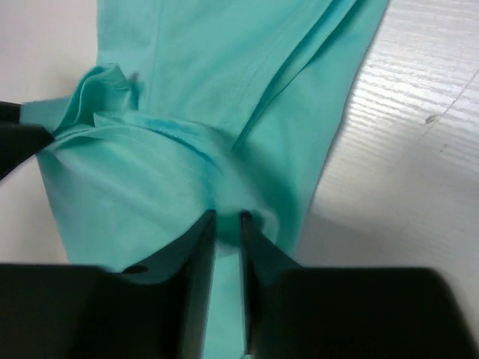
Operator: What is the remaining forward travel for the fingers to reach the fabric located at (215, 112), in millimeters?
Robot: 68 mm
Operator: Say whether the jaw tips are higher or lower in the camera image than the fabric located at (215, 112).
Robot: lower
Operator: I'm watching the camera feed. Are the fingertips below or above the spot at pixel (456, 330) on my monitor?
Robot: above
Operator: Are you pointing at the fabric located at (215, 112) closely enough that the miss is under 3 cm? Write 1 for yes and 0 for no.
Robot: 1
